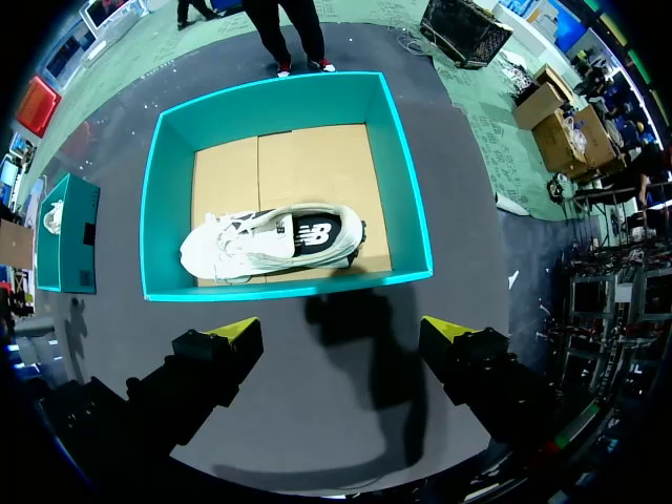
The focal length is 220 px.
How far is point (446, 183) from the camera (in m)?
0.400
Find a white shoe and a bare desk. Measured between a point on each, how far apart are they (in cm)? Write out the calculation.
White shoe: at (274, 242), depth ≈ 27.1 cm
Bare desk: at (314, 419), depth ≈ 32.2 cm
Gap in the image plane ≈ 34.0 cm
Depth gap = 32.2 - 27.1 = 5.1 cm
Straight-line distance = √(gap in the image plane² + depth gap²) = √(34.0² + 5.1²) = 34.4 cm
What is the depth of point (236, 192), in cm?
36.1
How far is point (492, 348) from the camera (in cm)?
6.3
